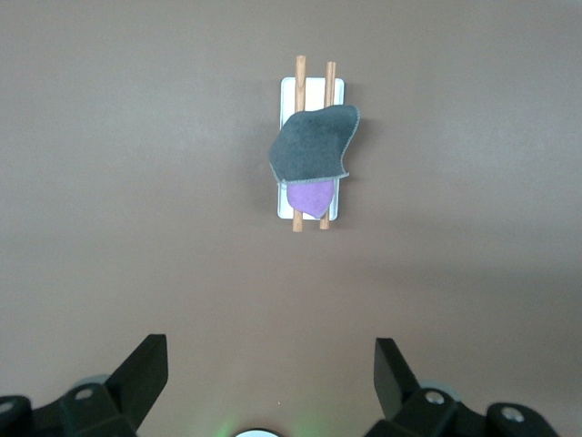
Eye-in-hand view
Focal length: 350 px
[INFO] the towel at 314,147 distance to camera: 49.0 centimetres
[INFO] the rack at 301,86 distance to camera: 47.6 centimetres
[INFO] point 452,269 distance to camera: 63.7 centimetres
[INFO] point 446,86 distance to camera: 58.8 centimetres
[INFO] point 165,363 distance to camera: 15.2 centimetres
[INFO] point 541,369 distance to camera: 65.8 centimetres
